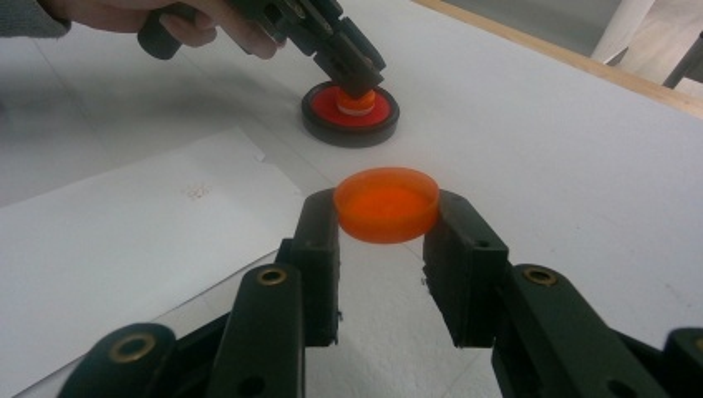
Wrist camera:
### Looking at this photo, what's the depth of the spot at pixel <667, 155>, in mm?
Looks like 258mm.

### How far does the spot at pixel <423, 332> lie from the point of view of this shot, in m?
Close to 0.15m.

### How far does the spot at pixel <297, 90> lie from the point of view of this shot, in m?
It's 0.28m away.

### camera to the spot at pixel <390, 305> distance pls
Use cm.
Roughly 16cm.

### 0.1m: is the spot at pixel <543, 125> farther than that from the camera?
yes

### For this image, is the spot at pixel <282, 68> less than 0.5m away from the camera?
yes

